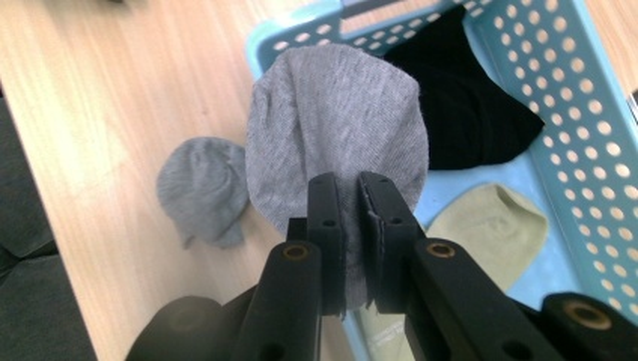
Along the camera's viewing axis, the surface at 50,324 is 338 mm out.
The surface at 154,172 has a depth from the camera of 272 mm.
The surface at 364,136 sits 111 mm from the camera.
The surface at 355,248 has a depth from the camera of 97 mm.
